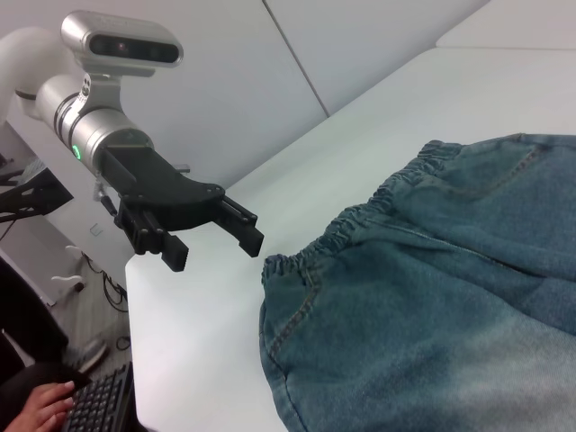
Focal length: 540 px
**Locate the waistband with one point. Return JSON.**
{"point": [361, 221]}

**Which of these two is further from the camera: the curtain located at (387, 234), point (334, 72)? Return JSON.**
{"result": null}

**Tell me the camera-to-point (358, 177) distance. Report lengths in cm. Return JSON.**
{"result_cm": 64.5}

